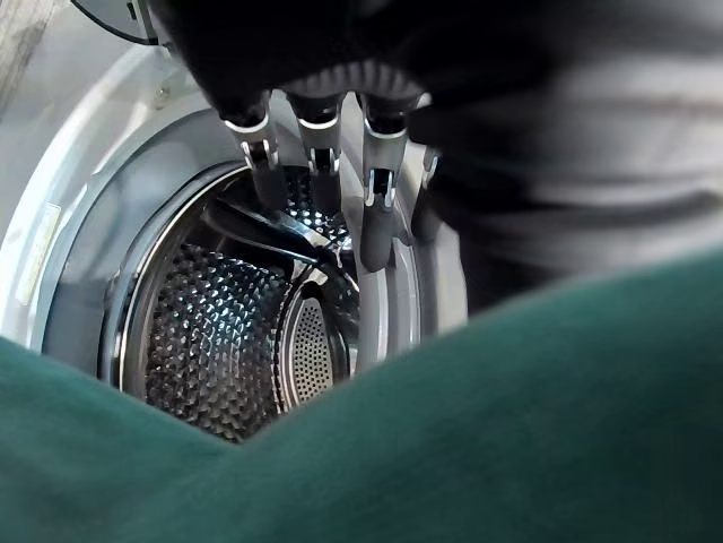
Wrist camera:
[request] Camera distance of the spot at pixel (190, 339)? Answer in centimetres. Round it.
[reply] It's about 49 centimetres away.
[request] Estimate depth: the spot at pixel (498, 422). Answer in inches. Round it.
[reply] 3 inches from the camera.
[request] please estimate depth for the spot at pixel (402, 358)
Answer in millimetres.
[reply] Roughly 77 millimetres from the viewpoint.
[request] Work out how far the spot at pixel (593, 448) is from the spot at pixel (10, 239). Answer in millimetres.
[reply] 426 millimetres
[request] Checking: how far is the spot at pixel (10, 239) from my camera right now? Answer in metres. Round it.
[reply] Close to 0.30 metres.
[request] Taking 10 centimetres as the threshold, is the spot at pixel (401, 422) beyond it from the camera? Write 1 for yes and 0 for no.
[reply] 0
